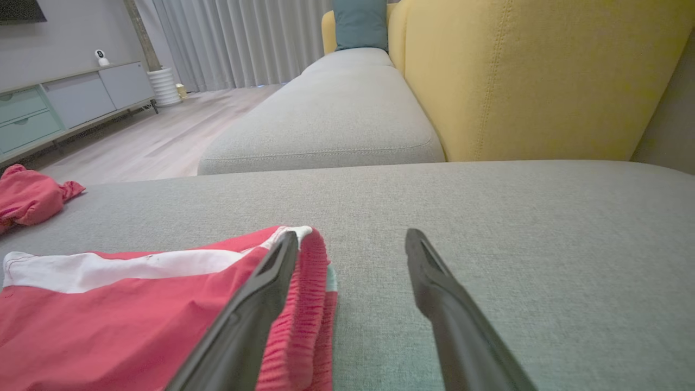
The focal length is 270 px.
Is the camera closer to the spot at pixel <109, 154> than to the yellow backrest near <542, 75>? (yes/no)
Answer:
No.
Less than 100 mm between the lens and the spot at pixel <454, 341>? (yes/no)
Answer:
Yes.
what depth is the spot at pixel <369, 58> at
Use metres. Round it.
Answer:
~1.63 m.
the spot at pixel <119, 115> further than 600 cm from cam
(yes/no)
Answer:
No.
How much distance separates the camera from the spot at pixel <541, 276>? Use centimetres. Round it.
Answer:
~19 cm.
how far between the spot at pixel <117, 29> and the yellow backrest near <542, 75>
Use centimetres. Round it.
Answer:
~383 cm.
